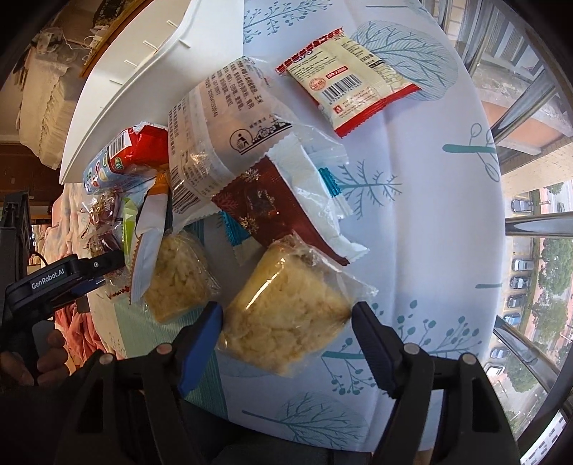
Pick the farther one: the spot at pixel (314,421) or the tree-print cloth seen at (430,215).
1) the tree-print cloth seen at (430,215)
2) the spot at pixel (314,421)

2

Estimate how far the red-edged packet seen at (351,79) lies from the spot at pixel (349,336) in the physical scene.
1) 34.0 cm
2) 15.7 cm

2

camera to the spot at pixel (349,336) distance pls
1) 28.0 cm
2) 8.3 cm
3) 18.7 cm
4) 12.5 cm

4

5 cm: is the spot at pixel (365,298) farther than that from the camera?
1) Yes
2) No

1

How far off is the red-edged packet seen at (351,79) from whoever took this picture?
1) 18.0 cm
2) 33.4 cm
3) 62.0 cm
4) 9.7 cm

4

How far is the tree-print cloth seen at (430,215) from the spot at pixel (340,278)?
1) 22.1 cm
2) 11.7 cm
3) 6.3 cm

3

How far back from the lens is the spot at pixel (335,92)?
1) 23.4 cm
2) 35.1 cm
3) 10.3 cm
4) 15.5 cm

3

Give me the depth of the spot at pixel (403,95).
1) 9.1 cm
2) 5.9 cm
3) 3.8 cm

1

